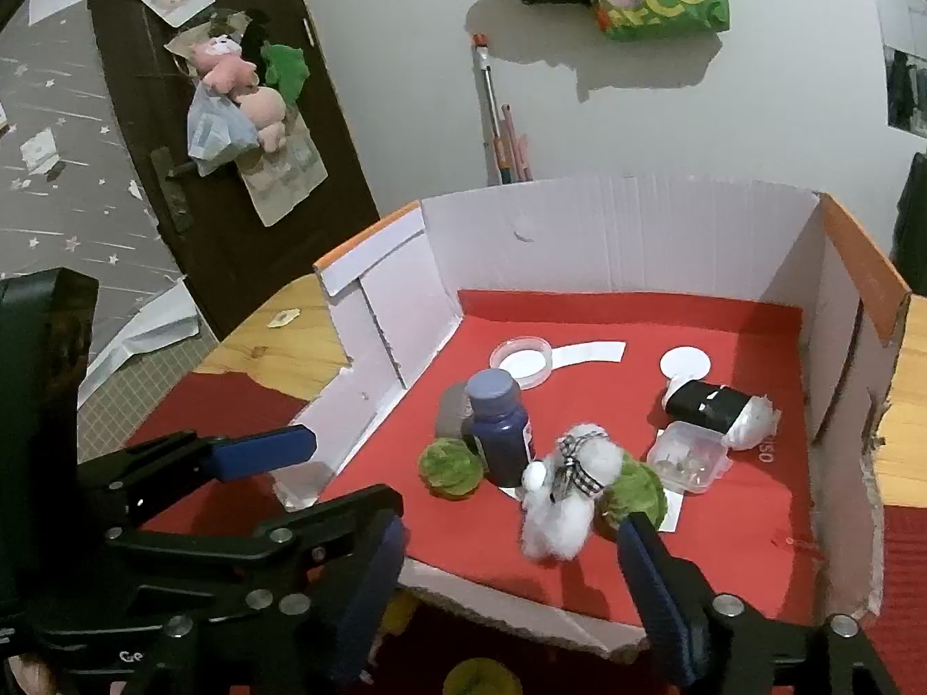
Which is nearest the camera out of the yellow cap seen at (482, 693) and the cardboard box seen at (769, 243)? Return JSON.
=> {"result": "yellow cap"}
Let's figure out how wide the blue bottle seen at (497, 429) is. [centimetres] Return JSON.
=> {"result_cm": 3.1}
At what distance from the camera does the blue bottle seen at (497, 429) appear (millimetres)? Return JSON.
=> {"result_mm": 191}
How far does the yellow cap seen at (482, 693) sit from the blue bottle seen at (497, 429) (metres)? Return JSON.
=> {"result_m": 0.114}
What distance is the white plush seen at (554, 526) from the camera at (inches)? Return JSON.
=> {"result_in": 6.0}
